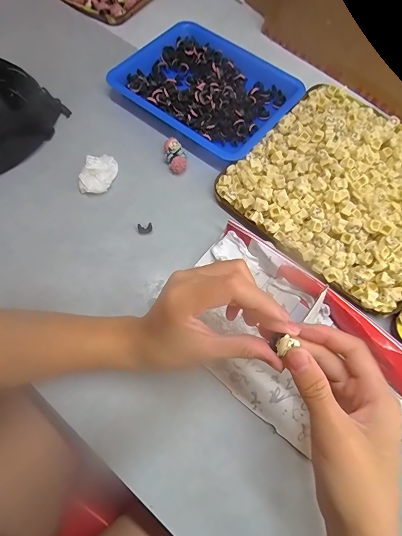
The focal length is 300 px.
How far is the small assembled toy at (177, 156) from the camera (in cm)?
36.9
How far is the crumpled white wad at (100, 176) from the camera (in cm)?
35.7
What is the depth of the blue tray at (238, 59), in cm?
40.6
